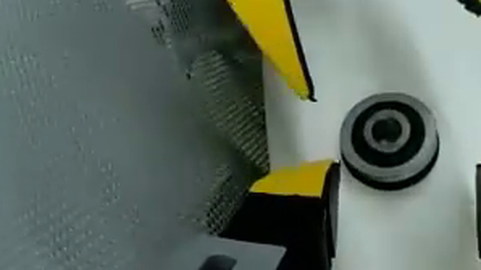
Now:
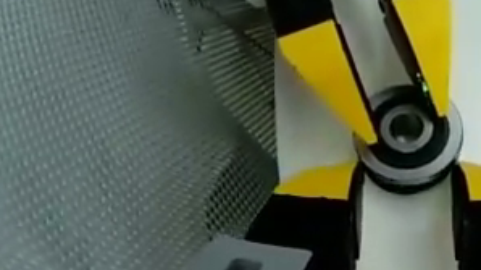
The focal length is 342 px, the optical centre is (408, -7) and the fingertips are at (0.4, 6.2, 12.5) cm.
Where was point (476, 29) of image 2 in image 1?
[446, 42]
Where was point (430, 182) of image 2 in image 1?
[409, 179]
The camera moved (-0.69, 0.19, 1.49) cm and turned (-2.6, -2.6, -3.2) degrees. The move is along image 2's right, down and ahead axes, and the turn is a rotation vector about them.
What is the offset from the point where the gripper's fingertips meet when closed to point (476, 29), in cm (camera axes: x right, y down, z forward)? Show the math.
Match in image 1: (446, 42)
Lens distortion: too large to triangulate
Depth ≈ 17.8 cm
Right of the camera ≈ 3.7 cm
Down from the camera ≈ 1.9 cm
Offset = (right, down, depth) - fingertips = (3.7, 1.9, 17.8) - (0.4, 6.2, 12.5) = (3.3, -4.3, 5.3) cm
Between the fingers? no
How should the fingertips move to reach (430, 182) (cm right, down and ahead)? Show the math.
Match in image 1: (409, 179)
Lens distortion: too large to triangulate
Depth ≈ 11.4 cm
Right of the camera ≈ 0.8 cm
Down from the camera ≈ 7.1 cm
Offset = (right, down, depth) - fingertips = (0.8, 7.1, 11.4) - (0.4, 6.2, 12.5) = (0.4, 0.9, -1.1) cm
Between the fingers? yes
